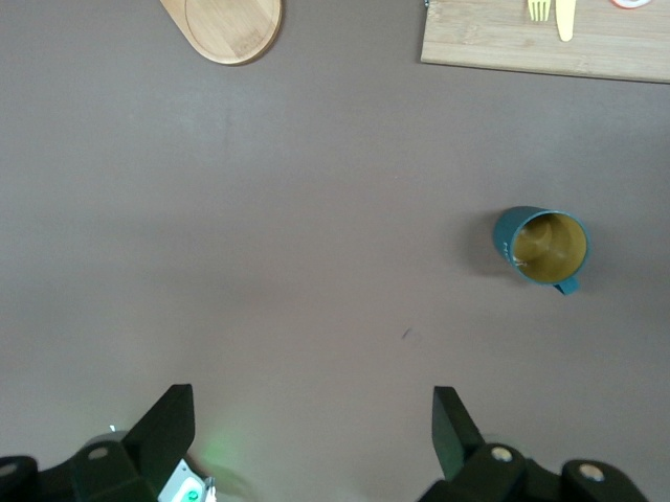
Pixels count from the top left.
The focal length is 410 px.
distance camera the handle at pixel (568, 287)
45.6 centimeters.

You're looking through the wrist camera. How would you move to aim straight at the handle at pixel (568, 287)?
Right: 27.0 centimeters / up: 0.1 centimeters.

